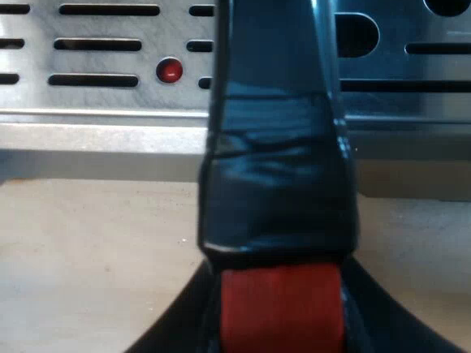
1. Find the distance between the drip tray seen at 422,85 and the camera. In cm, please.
I'd say 19.9 centimeters.
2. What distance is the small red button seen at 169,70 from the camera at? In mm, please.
Around 205 millimeters.
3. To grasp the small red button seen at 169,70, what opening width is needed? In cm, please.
Roughly 1.0 centimeters.
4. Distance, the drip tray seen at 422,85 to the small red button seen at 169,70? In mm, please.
103 millimeters or so.
